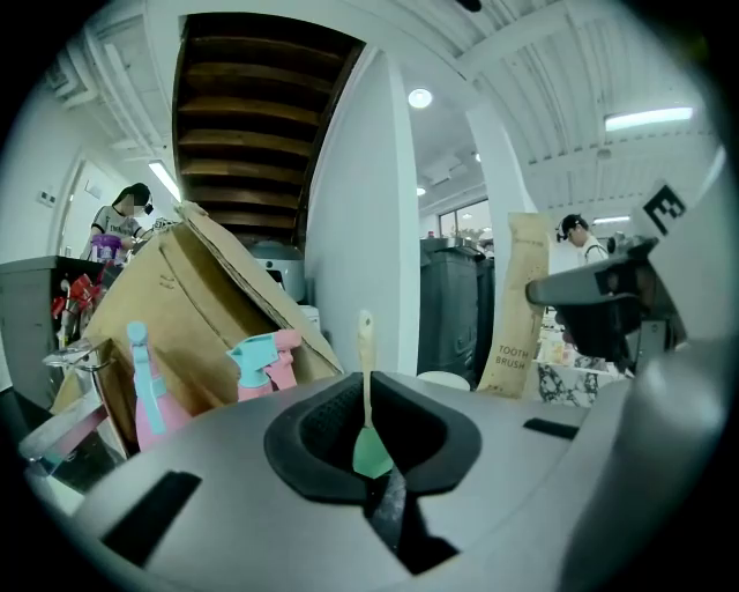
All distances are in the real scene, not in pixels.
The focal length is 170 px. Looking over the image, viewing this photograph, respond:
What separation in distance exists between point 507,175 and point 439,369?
1.286 metres

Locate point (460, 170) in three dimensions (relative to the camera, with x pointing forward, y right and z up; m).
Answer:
(4.441, 2.877, 3.787)

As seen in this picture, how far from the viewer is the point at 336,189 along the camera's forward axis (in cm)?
114.0

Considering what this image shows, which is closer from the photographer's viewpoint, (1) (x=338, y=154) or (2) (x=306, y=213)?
(1) (x=338, y=154)

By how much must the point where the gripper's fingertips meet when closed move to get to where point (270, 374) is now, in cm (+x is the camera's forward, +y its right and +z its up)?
(0.7, -8.3, -1.1)

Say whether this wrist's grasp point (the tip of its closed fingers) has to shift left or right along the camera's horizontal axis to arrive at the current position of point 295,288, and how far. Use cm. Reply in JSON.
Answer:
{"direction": "left", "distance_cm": 49.8}

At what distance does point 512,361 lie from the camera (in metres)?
0.139

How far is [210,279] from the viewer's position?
0.412 feet

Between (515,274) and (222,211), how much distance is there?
2.241 m

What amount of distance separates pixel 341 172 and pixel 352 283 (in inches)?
32.35

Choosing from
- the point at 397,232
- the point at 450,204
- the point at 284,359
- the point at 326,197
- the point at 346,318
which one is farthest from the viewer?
the point at 450,204

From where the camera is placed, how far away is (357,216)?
2.782 ft

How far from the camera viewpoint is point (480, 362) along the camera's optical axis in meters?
1.053

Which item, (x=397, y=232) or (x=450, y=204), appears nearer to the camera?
(x=397, y=232)

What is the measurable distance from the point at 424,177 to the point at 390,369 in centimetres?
620.6

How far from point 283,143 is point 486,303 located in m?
2.053

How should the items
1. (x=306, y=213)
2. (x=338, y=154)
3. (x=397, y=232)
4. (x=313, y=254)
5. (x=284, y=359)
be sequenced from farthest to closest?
1. (x=306, y=213)
2. (x=313, y=254)
3. (x=338, y=154)
4. (x=397, y=232)
5. (x=284, y=359)

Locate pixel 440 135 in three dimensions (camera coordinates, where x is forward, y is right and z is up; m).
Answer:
(3.301, 1.805, 3.888)

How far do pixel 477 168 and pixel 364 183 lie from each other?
5674 mm

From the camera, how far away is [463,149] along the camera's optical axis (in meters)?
3.675

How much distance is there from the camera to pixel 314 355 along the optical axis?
189 millimetres

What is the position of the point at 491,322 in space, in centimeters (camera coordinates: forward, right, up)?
(111.4, 90.3, -22.5)

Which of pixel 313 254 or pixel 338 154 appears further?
pixel 313 254

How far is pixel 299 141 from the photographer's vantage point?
3.778 feet

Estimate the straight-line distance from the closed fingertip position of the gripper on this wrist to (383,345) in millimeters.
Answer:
558

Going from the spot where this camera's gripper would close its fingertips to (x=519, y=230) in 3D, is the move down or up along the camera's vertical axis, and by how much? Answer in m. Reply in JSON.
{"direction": "up", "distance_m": 0.122}

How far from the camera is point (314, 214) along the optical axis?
1741 millimetres
